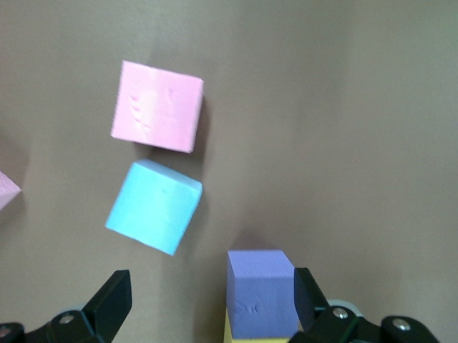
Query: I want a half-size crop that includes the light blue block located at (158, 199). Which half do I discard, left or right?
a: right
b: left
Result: a
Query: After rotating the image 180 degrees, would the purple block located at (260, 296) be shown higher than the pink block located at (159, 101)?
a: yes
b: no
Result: a
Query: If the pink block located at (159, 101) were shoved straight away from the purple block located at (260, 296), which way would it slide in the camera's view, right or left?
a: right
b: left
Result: b
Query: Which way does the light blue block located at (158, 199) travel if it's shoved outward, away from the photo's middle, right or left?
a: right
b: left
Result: b
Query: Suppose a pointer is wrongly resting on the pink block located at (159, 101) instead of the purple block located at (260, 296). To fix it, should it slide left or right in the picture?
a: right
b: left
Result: a
